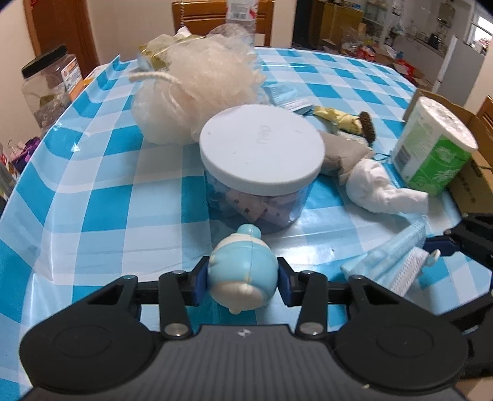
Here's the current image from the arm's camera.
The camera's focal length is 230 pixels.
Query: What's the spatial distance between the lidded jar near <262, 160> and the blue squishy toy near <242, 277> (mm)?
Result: about 81 millimetres
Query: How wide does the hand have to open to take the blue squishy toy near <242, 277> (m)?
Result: about 0.044 metres
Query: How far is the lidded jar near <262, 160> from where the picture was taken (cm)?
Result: about 15.6 centimetres
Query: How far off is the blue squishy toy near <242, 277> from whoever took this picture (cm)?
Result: about 11.6 centimetres
